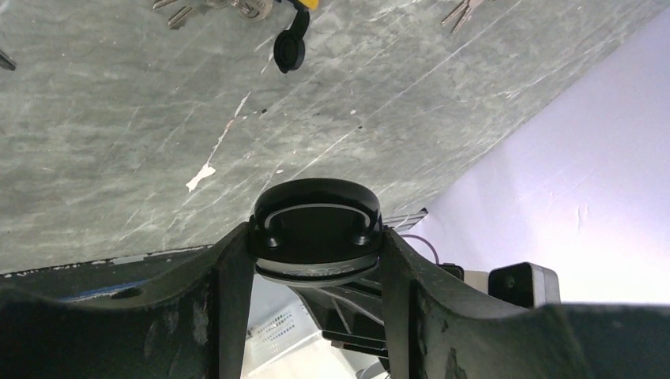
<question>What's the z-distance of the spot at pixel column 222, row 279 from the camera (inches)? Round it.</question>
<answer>4 in</answer>
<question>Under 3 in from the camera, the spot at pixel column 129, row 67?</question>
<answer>no</answer>
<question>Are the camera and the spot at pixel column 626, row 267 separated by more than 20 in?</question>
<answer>yes</answer>
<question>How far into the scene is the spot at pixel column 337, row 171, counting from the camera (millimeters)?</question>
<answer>419 mm</answer>
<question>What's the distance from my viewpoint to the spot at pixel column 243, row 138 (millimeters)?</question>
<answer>283 mm</answer>
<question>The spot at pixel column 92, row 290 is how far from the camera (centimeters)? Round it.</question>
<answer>35 cm</answer>
